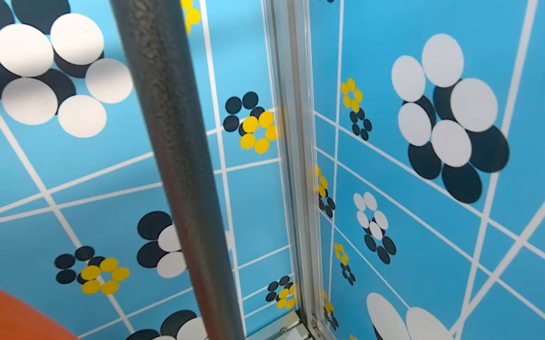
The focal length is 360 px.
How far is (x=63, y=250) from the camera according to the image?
0.409 m

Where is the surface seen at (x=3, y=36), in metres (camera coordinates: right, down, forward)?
(-0.226, -0.105, 0.299)

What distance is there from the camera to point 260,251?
56.9 cm

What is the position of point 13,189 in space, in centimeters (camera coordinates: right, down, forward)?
(-25.8, 1.8, 35.5)

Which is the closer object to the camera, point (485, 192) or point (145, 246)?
point (485, 192)

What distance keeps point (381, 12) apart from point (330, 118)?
13.6cm

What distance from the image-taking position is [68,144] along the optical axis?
1.187 ft

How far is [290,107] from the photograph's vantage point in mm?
436

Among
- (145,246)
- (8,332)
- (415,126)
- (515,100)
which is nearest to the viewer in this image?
(8,332)

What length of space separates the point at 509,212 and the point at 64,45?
0.382m

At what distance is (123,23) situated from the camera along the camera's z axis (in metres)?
0.073

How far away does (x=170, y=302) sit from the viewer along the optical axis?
524 millimetres

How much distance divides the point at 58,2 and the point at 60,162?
144mm

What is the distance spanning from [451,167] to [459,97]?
53 millimetres

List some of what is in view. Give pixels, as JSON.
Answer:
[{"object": "rack post", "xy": [176, 136]}]

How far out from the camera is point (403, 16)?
272mm

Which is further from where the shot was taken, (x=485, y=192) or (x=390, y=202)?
(x=390, y=202)

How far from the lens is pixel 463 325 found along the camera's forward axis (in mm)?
325
